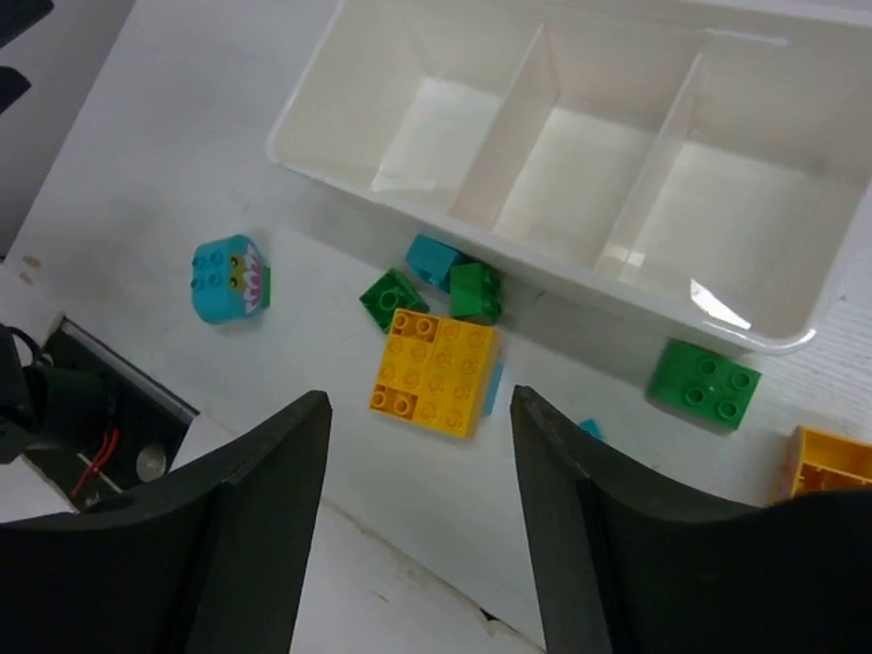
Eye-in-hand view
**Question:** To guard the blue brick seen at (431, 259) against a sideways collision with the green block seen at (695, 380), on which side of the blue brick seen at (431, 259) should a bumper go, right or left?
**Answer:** Right.

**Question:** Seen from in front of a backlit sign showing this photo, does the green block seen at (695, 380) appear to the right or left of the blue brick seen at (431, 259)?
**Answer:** Right.

